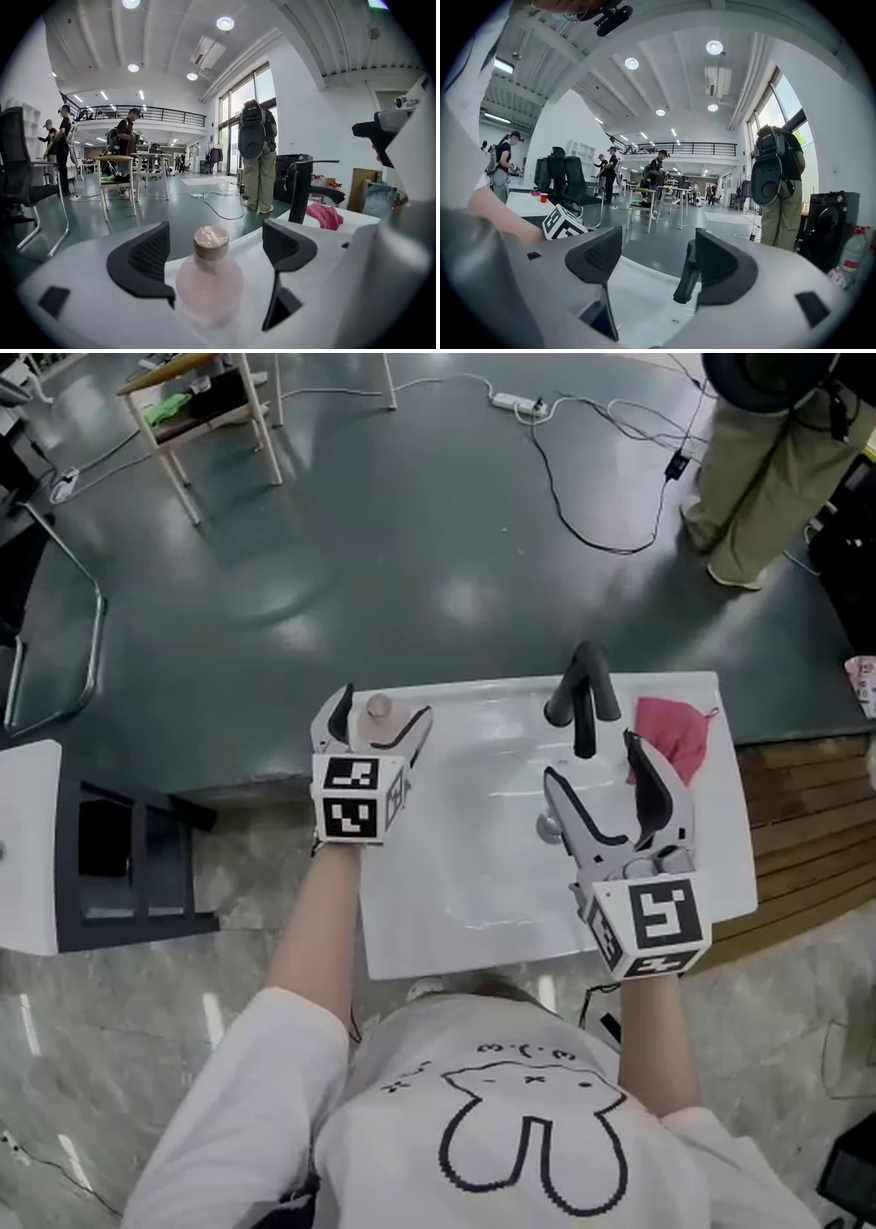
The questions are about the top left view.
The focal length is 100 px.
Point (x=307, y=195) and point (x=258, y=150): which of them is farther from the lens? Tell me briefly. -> Point (x=258, y=150), by depth.
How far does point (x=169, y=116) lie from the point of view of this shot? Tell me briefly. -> Maybe 16.9ft.
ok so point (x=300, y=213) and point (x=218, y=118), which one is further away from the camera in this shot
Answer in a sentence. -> Point (x=218, y=118) sits farther back.
